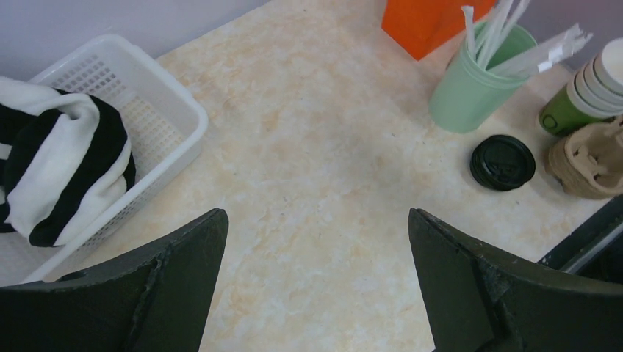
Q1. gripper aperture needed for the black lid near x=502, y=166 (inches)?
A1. 3.8

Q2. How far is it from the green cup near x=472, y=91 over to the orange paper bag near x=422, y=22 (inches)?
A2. 6.8

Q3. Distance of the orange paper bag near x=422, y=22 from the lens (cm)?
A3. 55.6

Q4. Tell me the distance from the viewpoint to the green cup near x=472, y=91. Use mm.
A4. 473

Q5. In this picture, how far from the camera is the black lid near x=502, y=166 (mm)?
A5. 516

